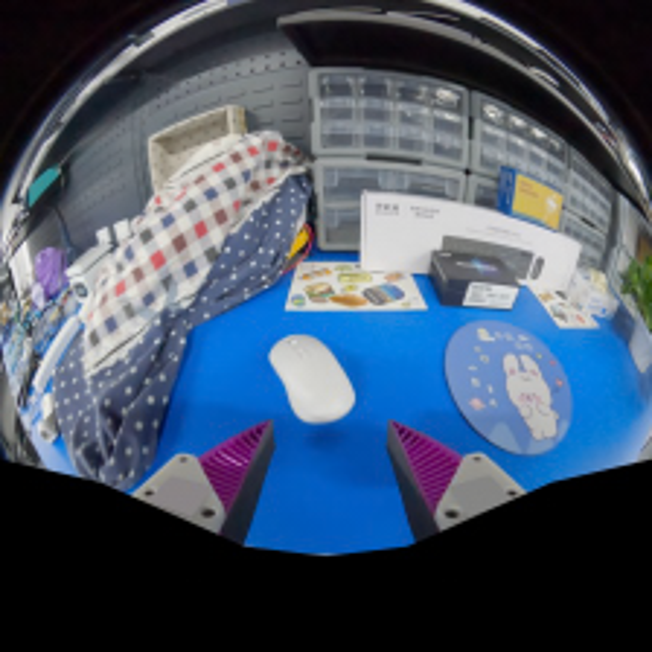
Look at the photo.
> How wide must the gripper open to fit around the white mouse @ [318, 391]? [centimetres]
5.8
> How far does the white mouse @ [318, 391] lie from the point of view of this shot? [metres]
0.237
